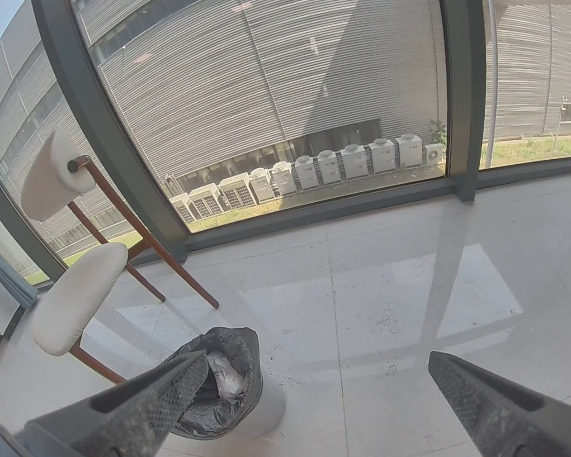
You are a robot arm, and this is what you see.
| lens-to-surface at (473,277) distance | 61 centimeters |
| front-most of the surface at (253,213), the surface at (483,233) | the surface at (483,233) |
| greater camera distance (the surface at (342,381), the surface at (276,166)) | the surface at (276,166) |
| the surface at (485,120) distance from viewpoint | 78 centimeters |
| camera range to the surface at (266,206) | 119 centimeters |
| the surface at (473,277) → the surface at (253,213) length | 102 centimeters |
